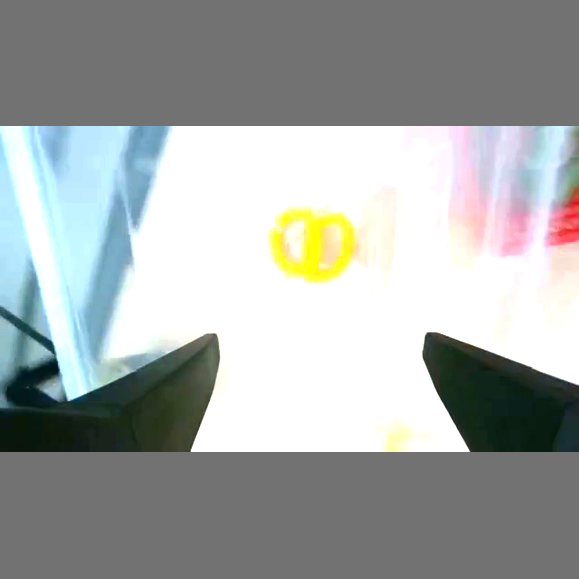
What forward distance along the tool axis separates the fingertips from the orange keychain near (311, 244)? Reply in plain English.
For the fingertips to be even with the orange keychain near (311, 244), the arm must advance 5.5 in.
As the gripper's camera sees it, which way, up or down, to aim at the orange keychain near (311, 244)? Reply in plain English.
Pointing the TCP at the orange keychain near (311, 244) means moving it in the image up.
